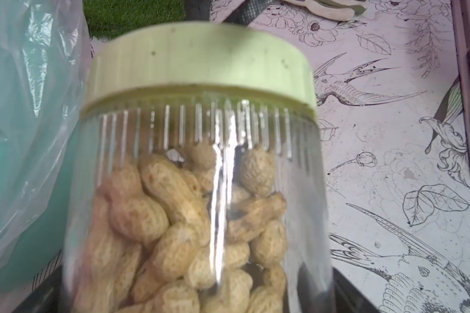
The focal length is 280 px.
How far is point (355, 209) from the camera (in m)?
0.295
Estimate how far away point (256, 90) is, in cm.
6.6
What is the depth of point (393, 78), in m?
0.398
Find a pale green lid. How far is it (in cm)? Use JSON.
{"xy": [184, 53], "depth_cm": 6.7}
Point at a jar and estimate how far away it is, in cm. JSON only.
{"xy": [198, 292], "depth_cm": 6.0}
